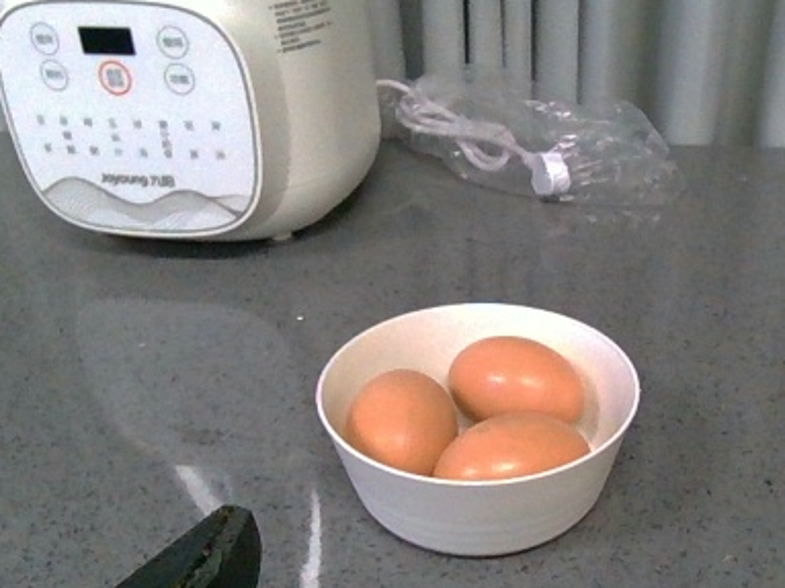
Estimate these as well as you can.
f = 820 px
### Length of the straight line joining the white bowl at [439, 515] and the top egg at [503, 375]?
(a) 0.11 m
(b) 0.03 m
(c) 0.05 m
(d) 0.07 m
(d) 0.07 m

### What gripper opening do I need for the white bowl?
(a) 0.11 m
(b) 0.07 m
(a) 0.11 m

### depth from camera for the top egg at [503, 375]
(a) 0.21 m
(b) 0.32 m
(b) 0.32 m

